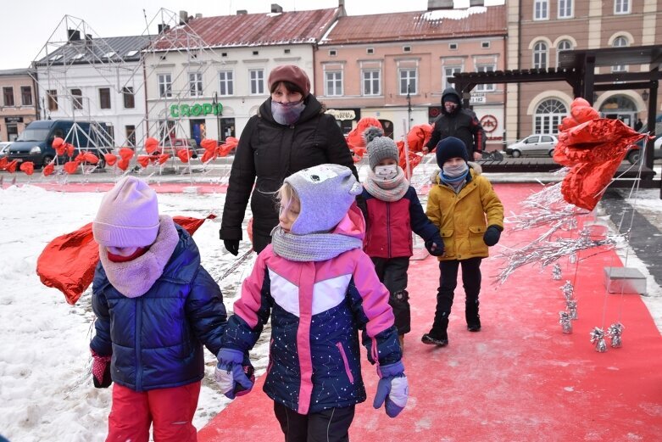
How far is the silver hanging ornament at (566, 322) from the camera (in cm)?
432.0
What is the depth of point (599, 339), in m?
3.953
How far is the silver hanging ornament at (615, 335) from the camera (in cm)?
395.9
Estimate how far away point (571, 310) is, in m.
4.609
